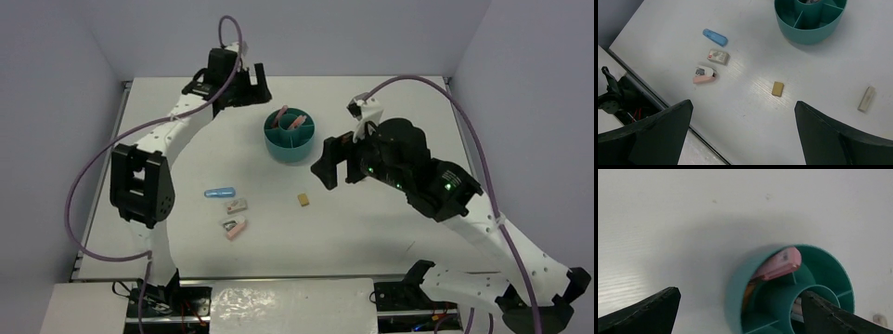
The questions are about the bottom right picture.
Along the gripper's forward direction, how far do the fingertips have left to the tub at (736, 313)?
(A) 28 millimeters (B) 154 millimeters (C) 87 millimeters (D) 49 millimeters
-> (A)
